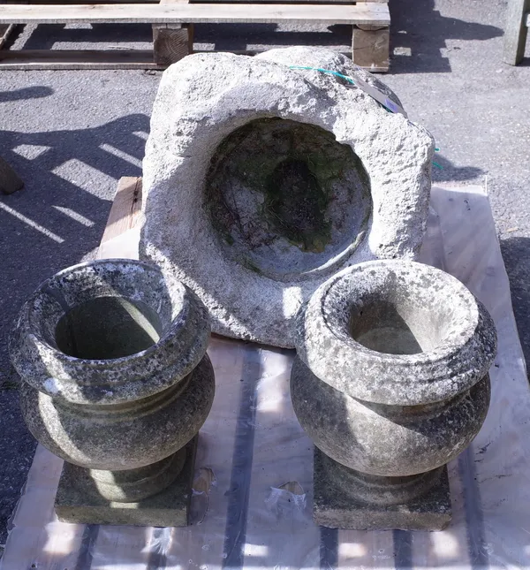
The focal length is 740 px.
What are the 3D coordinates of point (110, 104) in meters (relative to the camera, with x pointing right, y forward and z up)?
(-0.98, 4.68, 1.15)

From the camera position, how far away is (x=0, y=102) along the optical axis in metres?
4.72

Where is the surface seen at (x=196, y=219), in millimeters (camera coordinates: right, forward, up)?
(-260, 2793, 248)

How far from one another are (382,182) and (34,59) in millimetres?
3427

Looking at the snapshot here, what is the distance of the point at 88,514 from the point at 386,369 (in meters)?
1.10

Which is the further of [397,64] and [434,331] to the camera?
[397,64]

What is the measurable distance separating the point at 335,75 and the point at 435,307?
93 cm

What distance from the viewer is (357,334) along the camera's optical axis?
223 centimetres

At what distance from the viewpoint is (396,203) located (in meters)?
2.54

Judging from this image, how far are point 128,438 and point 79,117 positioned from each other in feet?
10.0

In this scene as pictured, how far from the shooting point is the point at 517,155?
162 inches

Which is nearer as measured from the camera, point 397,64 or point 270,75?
point 270,75

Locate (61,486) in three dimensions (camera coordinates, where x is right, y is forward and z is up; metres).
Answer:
(-0.64, 2.32, -0.64)

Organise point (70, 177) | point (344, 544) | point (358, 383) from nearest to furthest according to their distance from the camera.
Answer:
point (358, 383)
point (344, 544)
point (70, 177)

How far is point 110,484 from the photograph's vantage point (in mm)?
2285

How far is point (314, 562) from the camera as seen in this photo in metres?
2.21

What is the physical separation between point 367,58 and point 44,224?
7.80 feet

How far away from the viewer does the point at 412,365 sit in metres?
1.86

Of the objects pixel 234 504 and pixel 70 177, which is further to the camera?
pixel 70 177

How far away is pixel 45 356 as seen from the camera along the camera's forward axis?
1919mm

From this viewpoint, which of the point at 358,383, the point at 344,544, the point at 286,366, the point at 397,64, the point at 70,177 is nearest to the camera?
the point at 358,383

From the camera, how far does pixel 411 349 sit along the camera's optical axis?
233 centimetres

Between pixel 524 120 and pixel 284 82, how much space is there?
255cm
